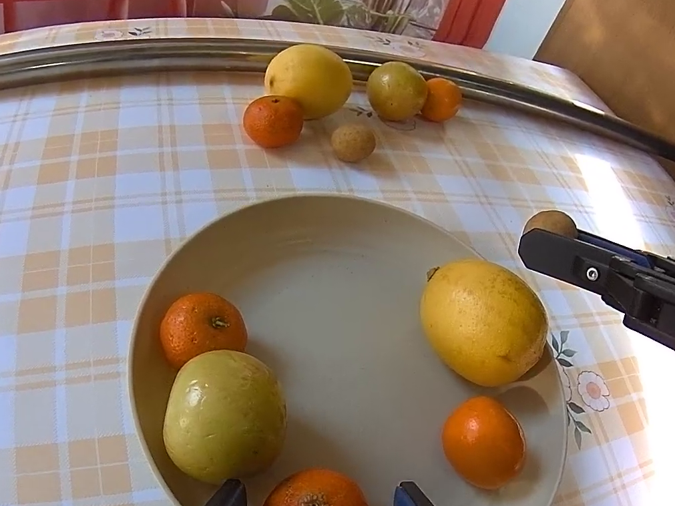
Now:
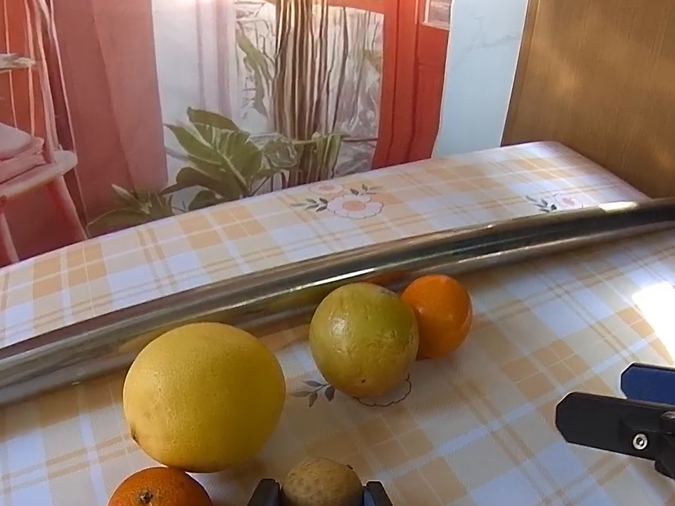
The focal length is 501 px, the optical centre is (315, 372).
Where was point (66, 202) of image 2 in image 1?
[180, 4]
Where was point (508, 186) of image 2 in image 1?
[517, 76]
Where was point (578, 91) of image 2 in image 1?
[601, 42]
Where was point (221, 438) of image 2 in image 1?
[318, 91]
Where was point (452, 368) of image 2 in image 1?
[440, 128]
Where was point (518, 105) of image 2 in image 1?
[553, 37]
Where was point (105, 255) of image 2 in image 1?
[239, 25]
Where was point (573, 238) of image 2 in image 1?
[545, 109]
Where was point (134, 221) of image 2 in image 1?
hidden
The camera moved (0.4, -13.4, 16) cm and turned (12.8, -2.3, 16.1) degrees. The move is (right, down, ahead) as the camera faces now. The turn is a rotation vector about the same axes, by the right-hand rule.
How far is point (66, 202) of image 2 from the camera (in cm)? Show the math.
Same point in image 1: (180, 4)
Lens distortion: too large to triangulate
Estimated depth: about 55.7 cm
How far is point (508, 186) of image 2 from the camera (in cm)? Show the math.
Same point in image 1: (517, 76)
Lens distortion: too large to triangulate
Estimated depth: about 38.7 cm
